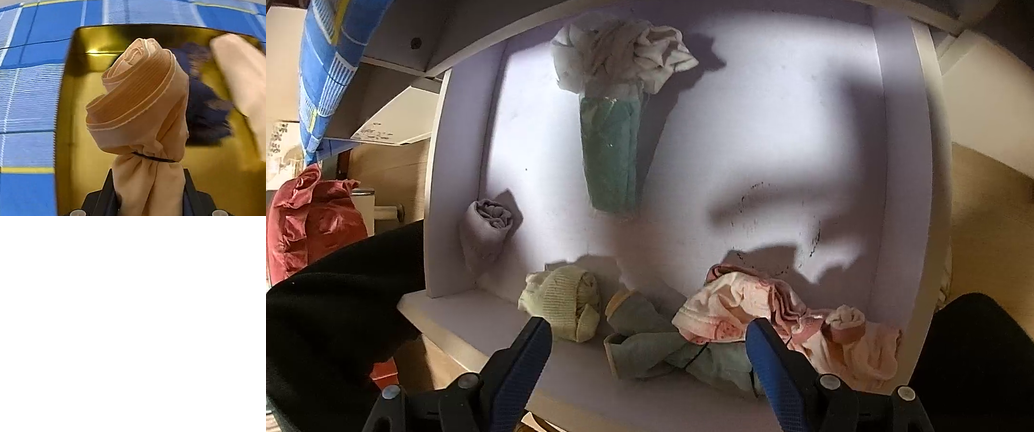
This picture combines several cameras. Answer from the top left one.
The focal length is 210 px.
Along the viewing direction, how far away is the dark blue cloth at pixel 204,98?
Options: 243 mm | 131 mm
243 mm

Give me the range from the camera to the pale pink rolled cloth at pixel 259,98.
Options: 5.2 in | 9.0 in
9.0 in

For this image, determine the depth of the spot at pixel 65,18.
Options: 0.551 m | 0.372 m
0.372 m

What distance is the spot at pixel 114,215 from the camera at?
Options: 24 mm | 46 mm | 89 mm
89 mm

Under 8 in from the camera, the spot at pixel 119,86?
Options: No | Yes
Yes

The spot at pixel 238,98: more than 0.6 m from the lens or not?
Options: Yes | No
No

